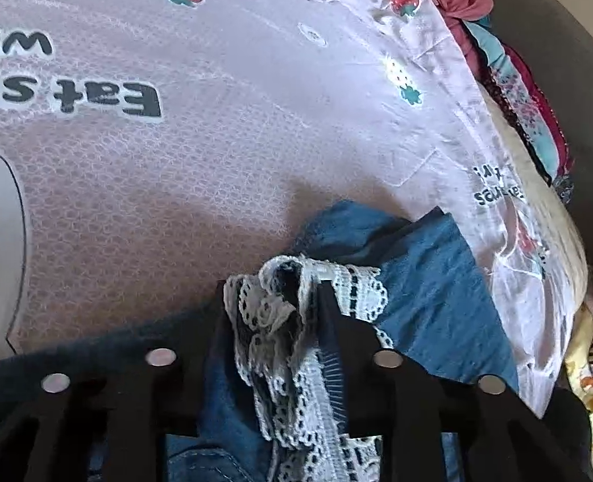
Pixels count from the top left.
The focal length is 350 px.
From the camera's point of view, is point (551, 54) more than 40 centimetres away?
yes
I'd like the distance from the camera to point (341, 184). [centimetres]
21.8 centimetres
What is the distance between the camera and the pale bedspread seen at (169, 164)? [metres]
0.145 metres
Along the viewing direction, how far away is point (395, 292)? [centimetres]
16.2 centimetres
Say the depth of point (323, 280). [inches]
4.6 inches
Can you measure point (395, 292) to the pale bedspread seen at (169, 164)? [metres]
0.120 metres
